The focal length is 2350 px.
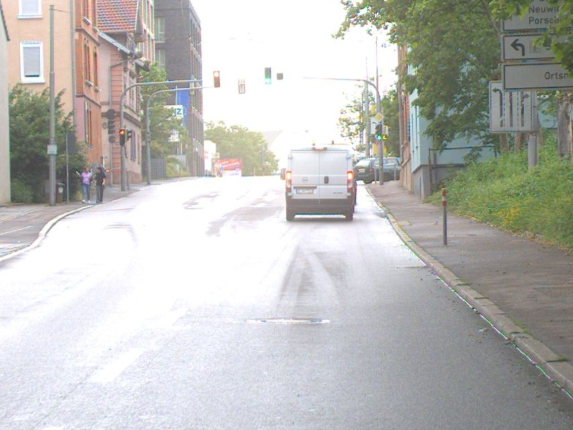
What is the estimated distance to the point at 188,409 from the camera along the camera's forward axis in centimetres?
1513

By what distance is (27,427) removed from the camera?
544 inches

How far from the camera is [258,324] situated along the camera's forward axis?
74.9 ft

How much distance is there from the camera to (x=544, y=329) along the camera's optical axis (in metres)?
21.2

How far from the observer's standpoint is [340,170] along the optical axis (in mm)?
69884

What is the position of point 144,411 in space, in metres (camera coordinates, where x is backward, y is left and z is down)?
(-14.98, 0.90, 1.24)

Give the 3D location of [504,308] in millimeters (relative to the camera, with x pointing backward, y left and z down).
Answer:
(-24683, -2294, 981)

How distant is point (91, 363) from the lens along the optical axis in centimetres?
1831

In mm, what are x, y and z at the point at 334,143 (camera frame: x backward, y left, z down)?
(-69870, -1438, -2100)

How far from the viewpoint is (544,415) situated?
580 inches

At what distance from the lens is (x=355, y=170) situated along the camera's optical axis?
6987cm

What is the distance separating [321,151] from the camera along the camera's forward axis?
69.8m
